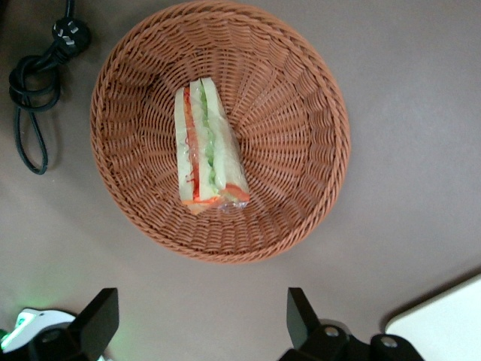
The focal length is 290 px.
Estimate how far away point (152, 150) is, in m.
0.38
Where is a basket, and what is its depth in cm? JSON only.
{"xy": [301, 180], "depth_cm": 36.2}
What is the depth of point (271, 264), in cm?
42.7
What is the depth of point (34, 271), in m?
0.52
